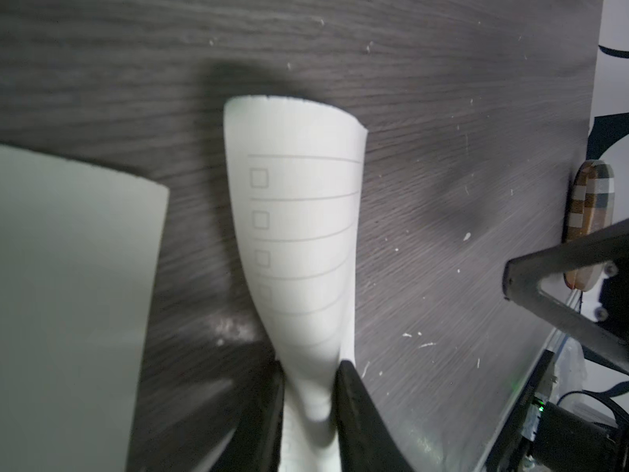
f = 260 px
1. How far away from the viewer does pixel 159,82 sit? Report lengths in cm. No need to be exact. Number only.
6
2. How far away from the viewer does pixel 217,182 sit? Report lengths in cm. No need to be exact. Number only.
7
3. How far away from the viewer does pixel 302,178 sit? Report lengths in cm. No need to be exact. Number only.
7
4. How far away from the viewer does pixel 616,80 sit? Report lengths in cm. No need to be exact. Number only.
40
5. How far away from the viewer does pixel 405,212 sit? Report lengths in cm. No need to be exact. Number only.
13
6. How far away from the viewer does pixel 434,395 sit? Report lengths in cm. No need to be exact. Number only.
18
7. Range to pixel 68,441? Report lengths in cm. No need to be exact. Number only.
6
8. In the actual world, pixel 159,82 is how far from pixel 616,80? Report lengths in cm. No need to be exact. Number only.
62
